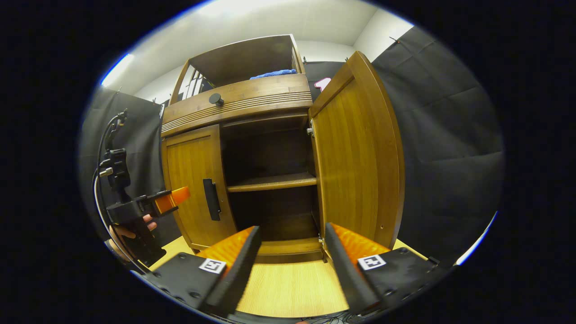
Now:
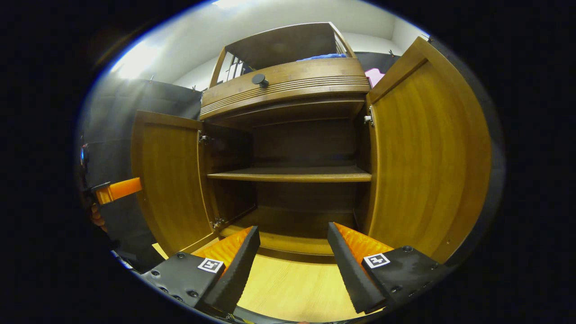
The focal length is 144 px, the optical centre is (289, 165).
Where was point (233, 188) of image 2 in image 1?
hidden
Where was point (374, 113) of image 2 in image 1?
[314, 126]
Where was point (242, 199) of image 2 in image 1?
hidden
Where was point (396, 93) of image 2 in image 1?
[328, 108]
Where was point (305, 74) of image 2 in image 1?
[256, 92]
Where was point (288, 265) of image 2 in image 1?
[261, 268]
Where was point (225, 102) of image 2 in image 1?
[184, 120]
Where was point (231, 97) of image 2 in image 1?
[189, 115]
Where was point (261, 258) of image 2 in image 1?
hidden
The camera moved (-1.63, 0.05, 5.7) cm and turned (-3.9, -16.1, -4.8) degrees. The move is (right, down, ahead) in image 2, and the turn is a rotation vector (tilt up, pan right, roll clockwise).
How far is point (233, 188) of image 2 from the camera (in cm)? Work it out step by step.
In image 1: hidden, so can't triangulate
Depth by eye ≈ 62.3 cm
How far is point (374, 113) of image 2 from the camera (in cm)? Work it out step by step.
In image 1: (314, 126)
Lens distortion: too large to triangulate
Depth by eye ≈ 26.1 cm
